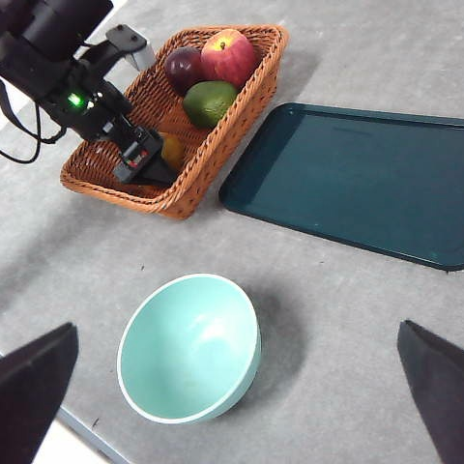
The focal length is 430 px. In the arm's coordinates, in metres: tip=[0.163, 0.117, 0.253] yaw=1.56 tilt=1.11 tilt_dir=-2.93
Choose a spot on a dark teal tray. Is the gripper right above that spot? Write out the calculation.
Dark teal tray: at (375, 178)
Going straight down, the gripper lands: below the picture
Error right in the picture: about 0.052 m
Error up in the picture: about 0.259 m
Picture right, in the arm's axes = (cos(yaw), sin(yaw)) = (cos(1.56), sin(1.56)) = (0.011, 1.000)
Picture up, in the arm's axes = (-sin(yaw), cos(yaw)) = (-1.000, 0.011)
Move = error right * picture right + error up * picture up = 0.052 * (0.011, 1.000) + 0.259 * (-1.000, 0.011) = (-0.258, 0.055) m
Target = tip + move = (0.163, 0.117) + (-0.258, 0.055) = (-0.095, 0.172) m
Length of the move = sqrt((-0.258)^2 + 0.055^2) = 0.264 m
Lined up (within 0.02 m)? 0.264 >= 0.02, so no
